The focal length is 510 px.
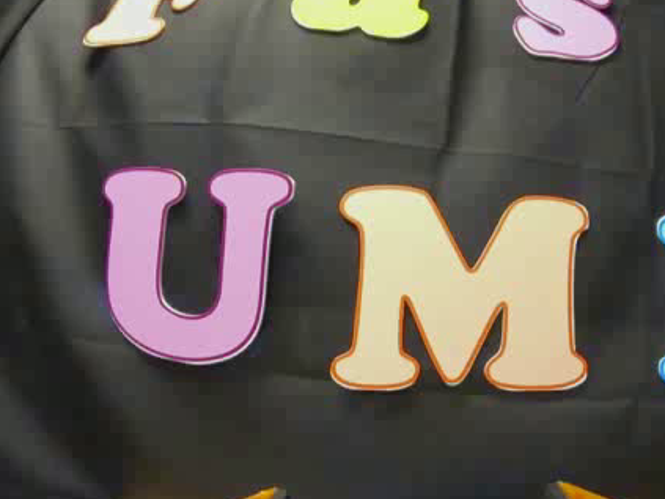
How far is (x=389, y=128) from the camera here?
27.61 inches

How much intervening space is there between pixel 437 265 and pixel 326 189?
0.622ft

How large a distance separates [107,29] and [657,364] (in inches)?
45.79

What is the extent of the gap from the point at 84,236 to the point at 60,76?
0.401 meters

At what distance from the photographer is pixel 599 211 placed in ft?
2.043

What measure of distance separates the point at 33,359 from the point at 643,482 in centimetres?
95.6

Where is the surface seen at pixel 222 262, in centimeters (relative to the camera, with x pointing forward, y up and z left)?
(65.7, -1.8, 14.7)

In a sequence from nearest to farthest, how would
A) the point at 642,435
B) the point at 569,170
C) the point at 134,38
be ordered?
the point at 642,435, the point at 569,170, the point at 134,38

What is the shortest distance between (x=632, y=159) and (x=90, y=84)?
92.7 centimetres

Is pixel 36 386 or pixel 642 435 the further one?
pixel 36 386

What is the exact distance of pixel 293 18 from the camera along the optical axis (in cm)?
78.8

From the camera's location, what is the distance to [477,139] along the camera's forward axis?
26.88 inches

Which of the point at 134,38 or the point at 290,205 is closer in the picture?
the point at 290,205

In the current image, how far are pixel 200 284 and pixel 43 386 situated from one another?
0.354 meters

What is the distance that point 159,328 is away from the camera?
662 millimetres

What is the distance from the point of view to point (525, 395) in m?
0.580

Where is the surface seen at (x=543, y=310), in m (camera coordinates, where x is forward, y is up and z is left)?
(0.597, -0.088, -0.268)

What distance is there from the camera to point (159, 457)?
0.659 m

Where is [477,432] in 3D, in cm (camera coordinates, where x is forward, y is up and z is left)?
(58.4, -26.6, -17.9)

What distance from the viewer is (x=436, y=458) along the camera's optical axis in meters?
0.590

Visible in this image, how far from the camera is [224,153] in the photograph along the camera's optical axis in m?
0.717

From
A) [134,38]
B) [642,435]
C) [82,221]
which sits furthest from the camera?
[134,38]

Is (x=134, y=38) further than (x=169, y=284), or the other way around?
(x=134, y=38)
